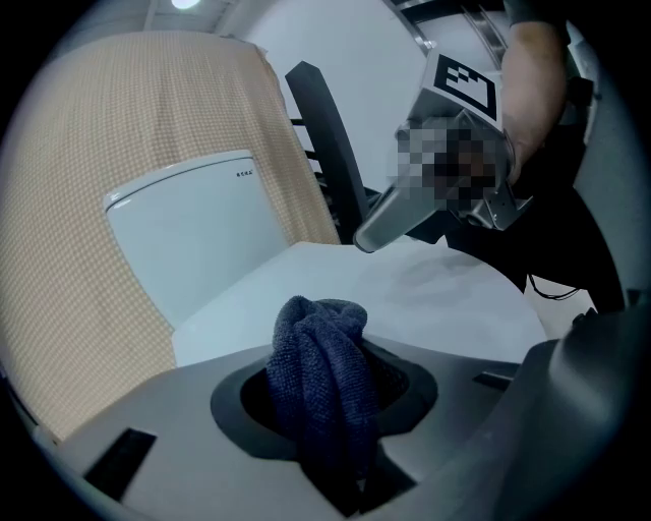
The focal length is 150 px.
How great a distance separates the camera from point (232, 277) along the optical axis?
307 mm

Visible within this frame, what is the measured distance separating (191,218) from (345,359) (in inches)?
14.02

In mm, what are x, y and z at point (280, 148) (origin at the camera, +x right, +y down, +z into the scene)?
(-232, -561, 663)

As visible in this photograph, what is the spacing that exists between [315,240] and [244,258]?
1.637ft

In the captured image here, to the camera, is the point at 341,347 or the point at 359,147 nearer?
the point at 341,347

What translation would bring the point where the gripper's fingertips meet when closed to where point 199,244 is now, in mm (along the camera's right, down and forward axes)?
(-263, -82, 149)

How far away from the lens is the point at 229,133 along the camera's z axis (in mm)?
478

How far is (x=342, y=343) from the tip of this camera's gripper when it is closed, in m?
0.03

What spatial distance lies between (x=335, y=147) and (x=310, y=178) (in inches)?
8.44

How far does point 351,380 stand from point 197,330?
0.27 m

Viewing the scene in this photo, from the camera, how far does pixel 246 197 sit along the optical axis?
0.34 m

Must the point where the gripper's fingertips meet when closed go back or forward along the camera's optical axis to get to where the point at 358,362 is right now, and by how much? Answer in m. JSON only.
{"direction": "back", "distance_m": 0.038}

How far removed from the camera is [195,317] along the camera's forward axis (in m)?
0.23

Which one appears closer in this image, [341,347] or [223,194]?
[341,347]

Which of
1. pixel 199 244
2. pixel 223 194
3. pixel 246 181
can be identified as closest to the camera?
pixel 199 244

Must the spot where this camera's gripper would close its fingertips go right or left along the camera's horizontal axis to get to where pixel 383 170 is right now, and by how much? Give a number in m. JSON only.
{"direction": "right", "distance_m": 0.683}

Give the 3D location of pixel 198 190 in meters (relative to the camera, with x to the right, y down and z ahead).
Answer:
(-0.268, -0.143, 0.253)

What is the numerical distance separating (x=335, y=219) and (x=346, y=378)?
3.067 ft

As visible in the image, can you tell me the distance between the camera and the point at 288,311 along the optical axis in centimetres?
9.7

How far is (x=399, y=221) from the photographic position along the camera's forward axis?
0.11 meters

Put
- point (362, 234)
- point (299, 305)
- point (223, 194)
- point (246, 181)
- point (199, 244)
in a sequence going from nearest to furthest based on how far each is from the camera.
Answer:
point (299, 305) → point (362, 234) → point (199, 244) → point (223, 194) → point (246, 181)

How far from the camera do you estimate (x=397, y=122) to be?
125.9 cm

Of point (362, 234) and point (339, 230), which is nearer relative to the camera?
point (362, 234)

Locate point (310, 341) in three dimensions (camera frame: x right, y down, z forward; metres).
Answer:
(-0.009, 0.047, 0.080)

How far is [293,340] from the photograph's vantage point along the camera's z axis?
79 mm

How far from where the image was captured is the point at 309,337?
8.2 centimetres

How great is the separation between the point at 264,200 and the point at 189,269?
243 millimetres
